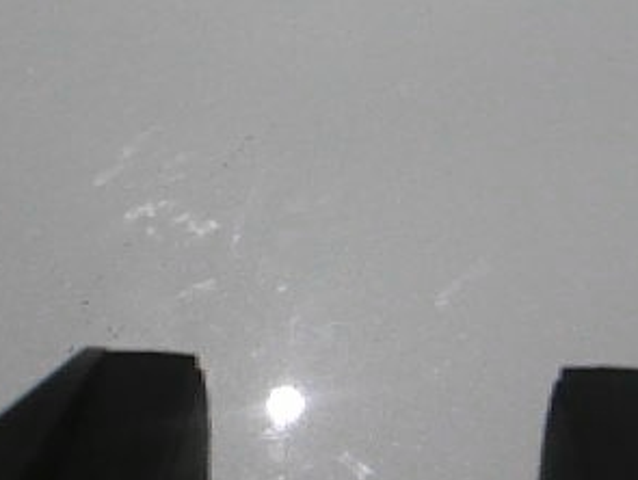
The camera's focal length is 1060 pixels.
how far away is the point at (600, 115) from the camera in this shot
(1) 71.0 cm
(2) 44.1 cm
2
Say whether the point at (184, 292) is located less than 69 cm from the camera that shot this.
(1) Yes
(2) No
1
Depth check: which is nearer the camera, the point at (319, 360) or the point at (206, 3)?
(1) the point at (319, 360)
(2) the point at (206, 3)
1
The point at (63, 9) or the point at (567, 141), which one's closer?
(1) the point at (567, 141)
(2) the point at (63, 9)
1
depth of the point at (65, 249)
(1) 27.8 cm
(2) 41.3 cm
2
